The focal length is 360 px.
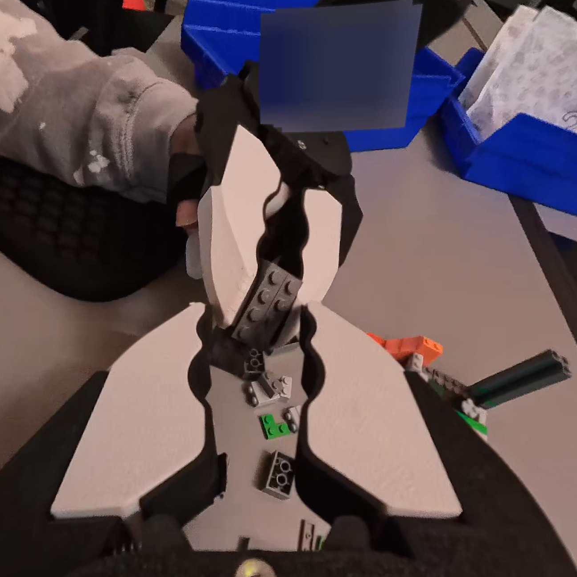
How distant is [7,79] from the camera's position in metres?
0.258

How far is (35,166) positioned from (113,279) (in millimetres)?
128

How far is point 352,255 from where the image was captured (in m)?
0.381

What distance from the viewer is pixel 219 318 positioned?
0.446 feet

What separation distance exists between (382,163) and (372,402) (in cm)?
50.1

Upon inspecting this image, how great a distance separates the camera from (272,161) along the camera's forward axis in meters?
0.176

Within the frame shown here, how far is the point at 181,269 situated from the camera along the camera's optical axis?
0.293 m

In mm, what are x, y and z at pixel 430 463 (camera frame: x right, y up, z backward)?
(27, -35, -69)

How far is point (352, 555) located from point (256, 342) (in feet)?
0.311

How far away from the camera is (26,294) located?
23.2 centimetres

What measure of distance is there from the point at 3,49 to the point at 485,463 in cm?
36.4

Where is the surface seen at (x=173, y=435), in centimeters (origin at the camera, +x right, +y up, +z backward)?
(-2.4, -3.1, -7.1)

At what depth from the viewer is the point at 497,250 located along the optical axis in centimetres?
48.8

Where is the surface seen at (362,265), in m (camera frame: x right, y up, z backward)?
(0.073, 0.019, -0.377)

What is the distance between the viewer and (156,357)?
94mm

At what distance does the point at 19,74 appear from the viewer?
0.853ft
